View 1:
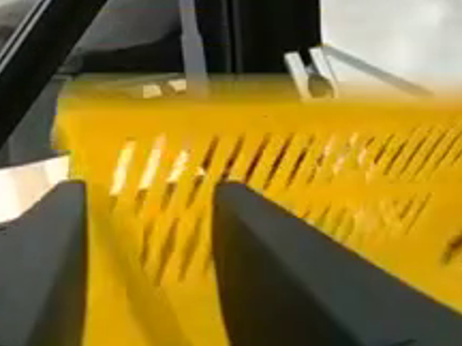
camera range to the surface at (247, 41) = 31.9cm
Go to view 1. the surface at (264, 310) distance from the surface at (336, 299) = 1.5cm
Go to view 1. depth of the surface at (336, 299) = 7.2cm
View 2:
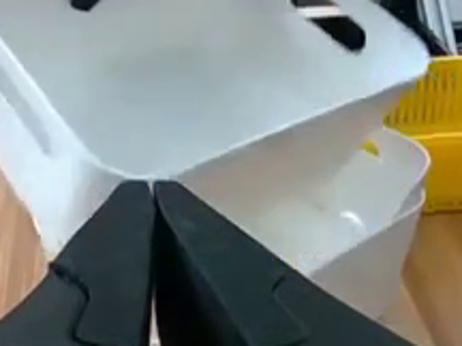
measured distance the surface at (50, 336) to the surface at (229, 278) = 2.1cm
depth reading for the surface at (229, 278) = 7.5cm
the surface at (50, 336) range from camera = 6.0cm
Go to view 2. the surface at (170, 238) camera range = 8.7cm
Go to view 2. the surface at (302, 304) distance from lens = 7.1cm
